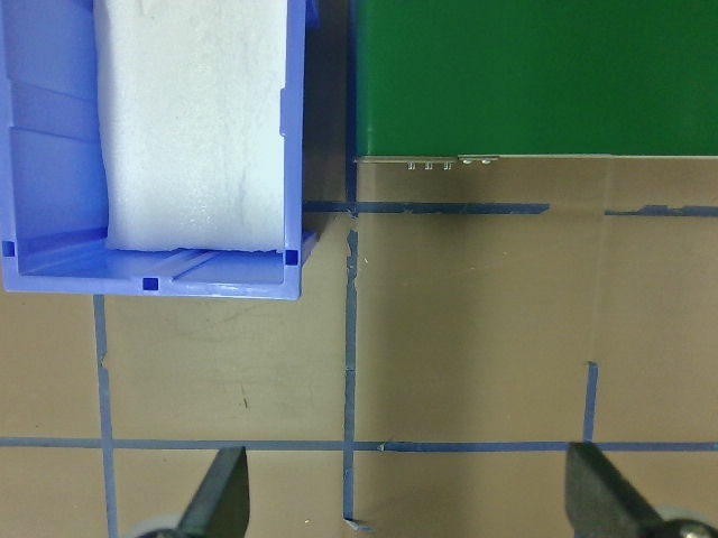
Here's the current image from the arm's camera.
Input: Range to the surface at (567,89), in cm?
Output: 40.3 centimetres, roughly.
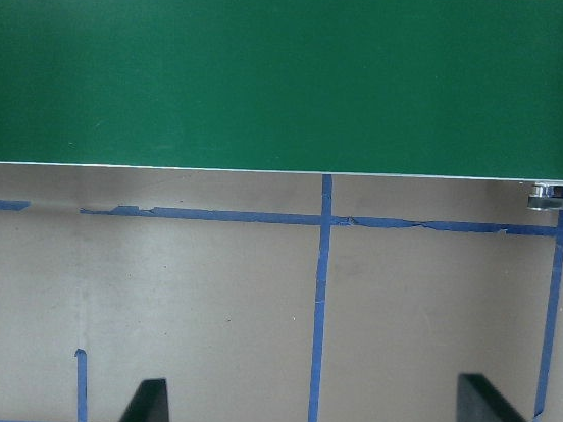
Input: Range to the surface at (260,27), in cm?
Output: 38.7 centimetres, roughly.
